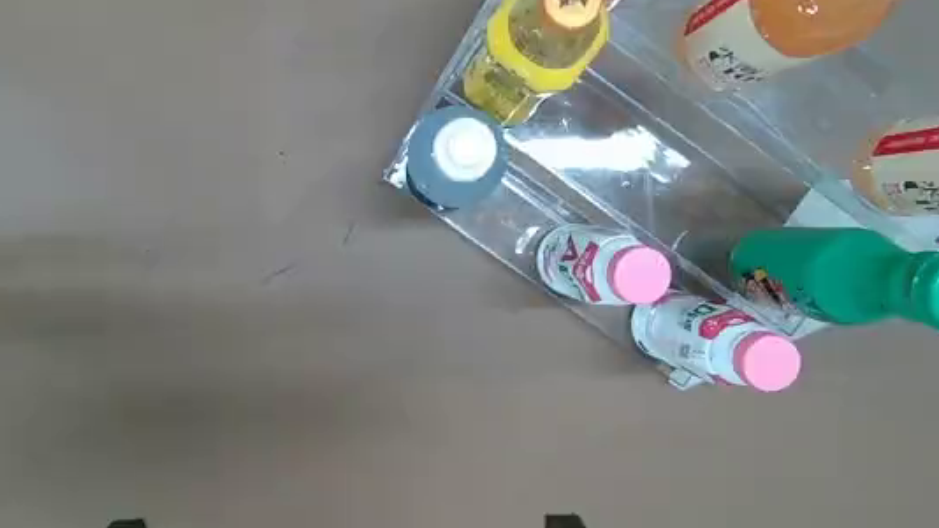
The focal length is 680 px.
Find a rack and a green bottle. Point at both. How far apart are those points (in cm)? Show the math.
Rack: pixel (653, 155), depth ≈ 57.7 cm
Green bottle: pixel (843, 275), depth ≈ 42.6 cm
Gap across the image ≈ 12.1 cm
Depth gap = 57.7 - 42.6 = 15.1 cm
Straight-line distance = sqrt(gap across the image^2 + depth gap^2) = sqrt(12.1^2 + 15.1^2) = 19.3 cm
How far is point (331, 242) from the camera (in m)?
0.657
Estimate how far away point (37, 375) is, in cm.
67.0
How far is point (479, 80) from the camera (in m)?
0.484
